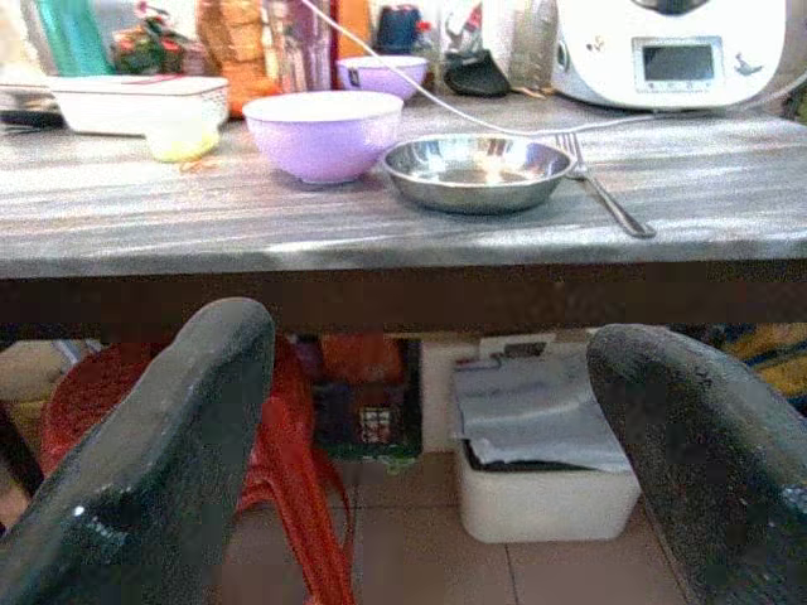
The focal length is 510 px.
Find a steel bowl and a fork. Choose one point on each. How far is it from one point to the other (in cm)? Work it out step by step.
Steel bowl: at (449, 173), depth ≈ 44.7 cm
Fork: at (639, 230), depth ≈ 35.2 cm
Difference in the image plane ≈ 13.8 cm
Depth difference = 44.7 - 35.2 = 9.5 cm
Straight-line distance = √(difference in the image plane² + depth difference²) = √(13.8² + 9.5²) = 16.8 cm
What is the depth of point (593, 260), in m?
0.347
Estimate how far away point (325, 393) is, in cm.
100.1
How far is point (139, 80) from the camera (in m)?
0.648
